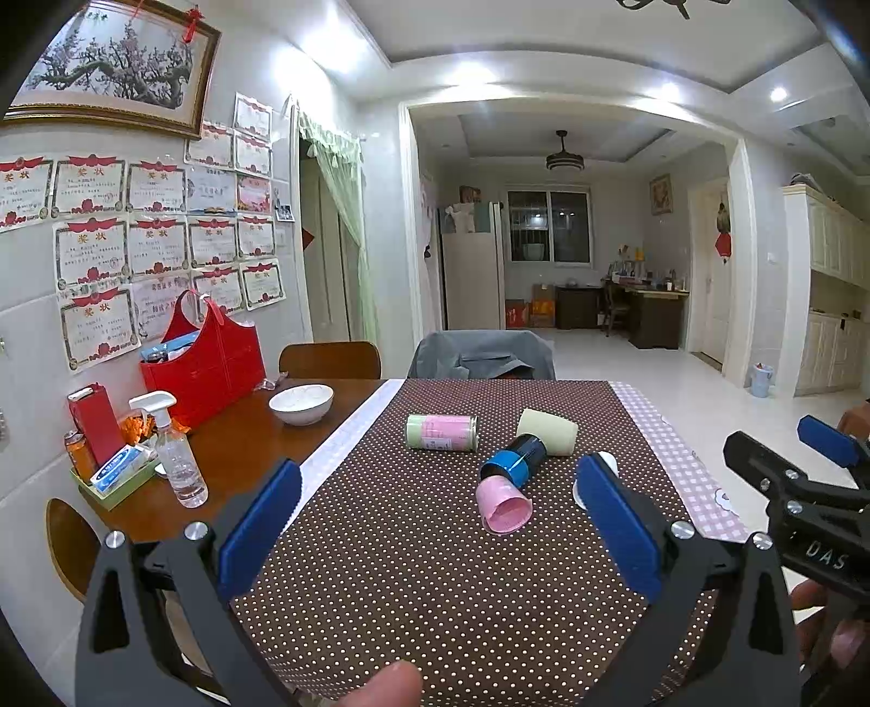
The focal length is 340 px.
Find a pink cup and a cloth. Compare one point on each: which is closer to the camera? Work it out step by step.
Pink cup: pixel (505, 509), depth ≈ 42.0 cm
Cloth: pixel (476, 354), depth ≈ 120.2 cm
Depths: 42.0 < 120.2
Answer: pink cup
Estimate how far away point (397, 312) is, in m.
2.610
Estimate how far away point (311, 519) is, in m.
0.448
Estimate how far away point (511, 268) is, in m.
5.035
